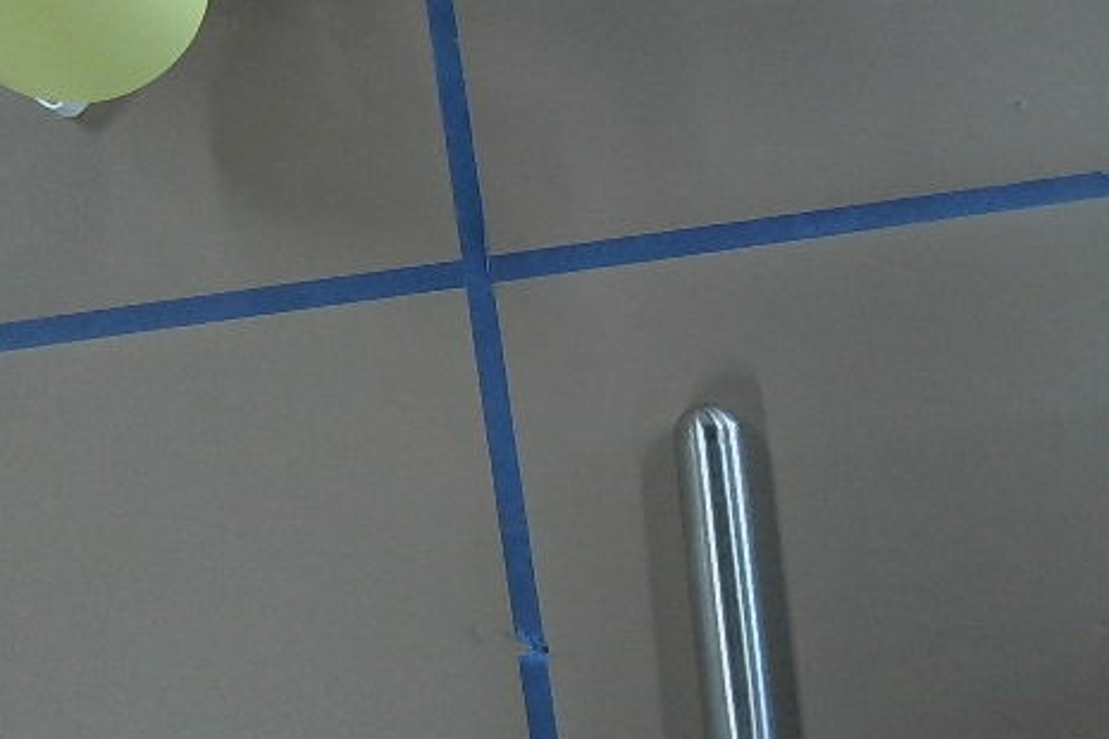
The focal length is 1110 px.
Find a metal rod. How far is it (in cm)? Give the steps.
Location: (714, 475)
Edges: (701, 661), (767, 654)
Size in pixels = √((767 − 701)² + (661 − 654)²) = 66 px
Real size ≈ 2.3 cm
Distance from the camera = focal length × real size / size in pixels = 1110 × 2.3 / 66 = 38.7 cm
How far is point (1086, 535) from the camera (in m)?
0.402
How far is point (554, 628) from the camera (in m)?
0.393
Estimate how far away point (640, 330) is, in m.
0.398
